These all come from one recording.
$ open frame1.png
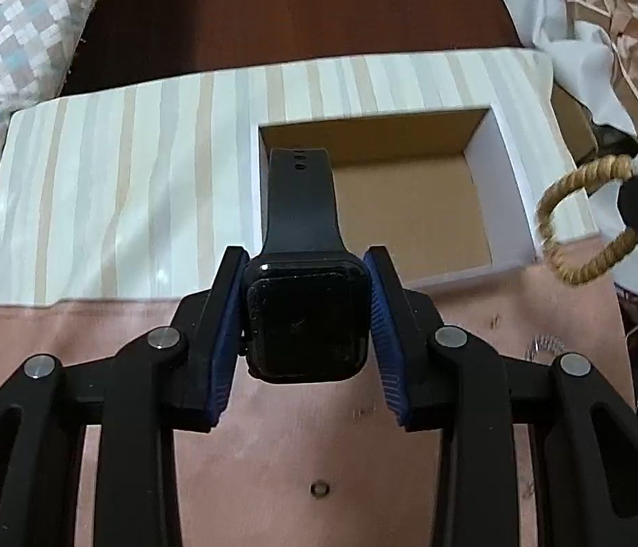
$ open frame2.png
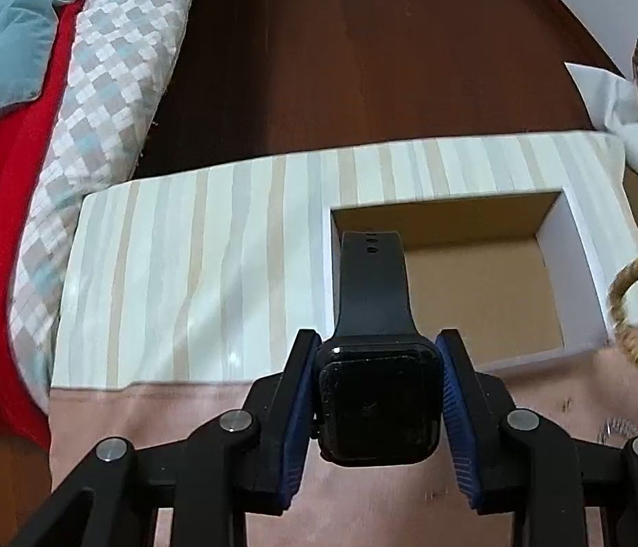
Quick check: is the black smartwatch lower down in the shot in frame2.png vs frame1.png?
yes
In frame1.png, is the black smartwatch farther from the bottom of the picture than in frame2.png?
yes
